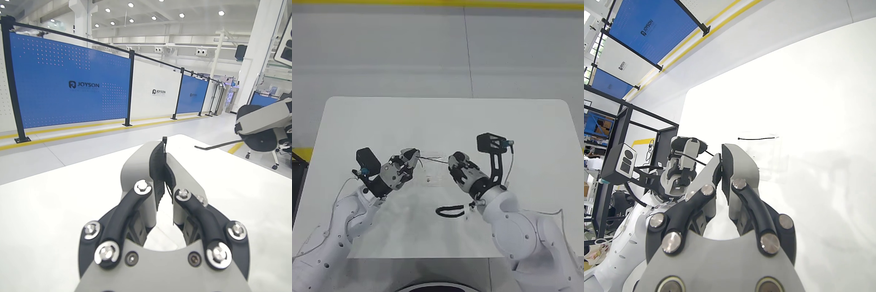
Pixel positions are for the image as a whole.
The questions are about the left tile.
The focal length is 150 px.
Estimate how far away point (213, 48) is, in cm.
511.3
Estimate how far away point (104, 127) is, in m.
2.424
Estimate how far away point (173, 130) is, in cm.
288.3
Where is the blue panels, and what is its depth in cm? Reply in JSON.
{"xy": [61, 81], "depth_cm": 167.3}
